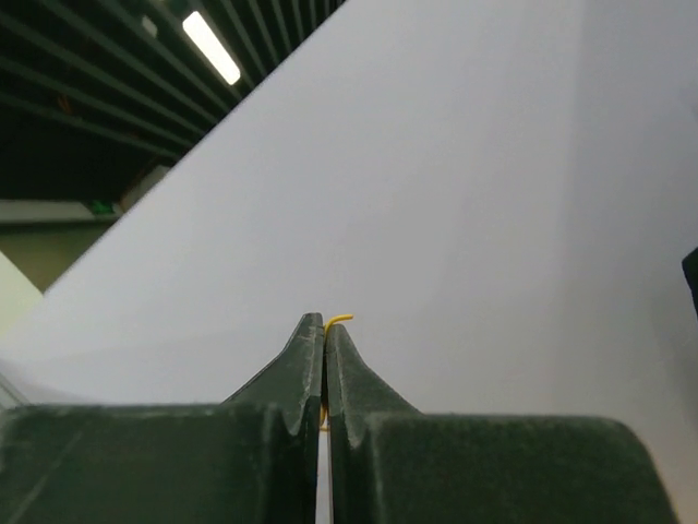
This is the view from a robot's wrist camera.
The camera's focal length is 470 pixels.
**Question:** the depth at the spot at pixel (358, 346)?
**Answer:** 701 mm

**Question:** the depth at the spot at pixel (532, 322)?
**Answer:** 706 mm

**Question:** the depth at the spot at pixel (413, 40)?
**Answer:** 655 mm

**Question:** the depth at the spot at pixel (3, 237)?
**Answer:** 2184 mm

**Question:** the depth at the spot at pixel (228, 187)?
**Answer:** 667 mm

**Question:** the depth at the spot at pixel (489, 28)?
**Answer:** 658 mm

